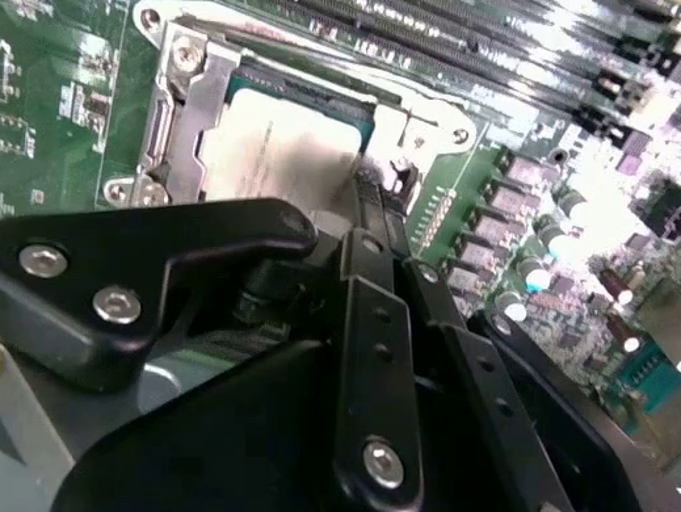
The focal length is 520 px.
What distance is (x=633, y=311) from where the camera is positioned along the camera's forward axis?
19.0 centimetres

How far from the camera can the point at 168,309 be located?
9.3 cm

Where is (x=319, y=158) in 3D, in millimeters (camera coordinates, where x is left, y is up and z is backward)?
(6, 29, -151)

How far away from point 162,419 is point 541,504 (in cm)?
4.9

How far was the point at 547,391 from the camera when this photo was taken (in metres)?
0.104

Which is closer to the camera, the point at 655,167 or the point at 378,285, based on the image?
the point at 378,285

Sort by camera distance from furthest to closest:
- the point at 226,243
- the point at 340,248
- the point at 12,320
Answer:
the point at 340,248 > the point at 226,243 > the point at 12,320

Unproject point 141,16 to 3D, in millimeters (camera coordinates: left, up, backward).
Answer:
(54, 65, -138)

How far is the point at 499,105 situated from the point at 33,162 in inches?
5.68

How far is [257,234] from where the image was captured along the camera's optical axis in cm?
10.1

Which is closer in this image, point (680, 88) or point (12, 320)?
point (12, 320)

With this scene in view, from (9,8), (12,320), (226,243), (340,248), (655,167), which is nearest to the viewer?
(12,320)

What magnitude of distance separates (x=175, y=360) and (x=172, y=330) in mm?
116

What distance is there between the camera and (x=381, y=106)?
14.4cm

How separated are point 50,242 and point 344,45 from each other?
97 mm

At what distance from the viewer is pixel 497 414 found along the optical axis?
0.267 ft

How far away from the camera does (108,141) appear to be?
15.7 centimetres

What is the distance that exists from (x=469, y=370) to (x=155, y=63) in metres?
0.119

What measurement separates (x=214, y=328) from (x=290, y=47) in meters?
0.082

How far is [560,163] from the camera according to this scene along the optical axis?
16.1 centimetres

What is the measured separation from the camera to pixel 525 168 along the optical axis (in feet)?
0.510

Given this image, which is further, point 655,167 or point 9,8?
point 655,167

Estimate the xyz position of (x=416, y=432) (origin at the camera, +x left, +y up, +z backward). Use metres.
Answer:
(-0.010, -0.024, -0.071)
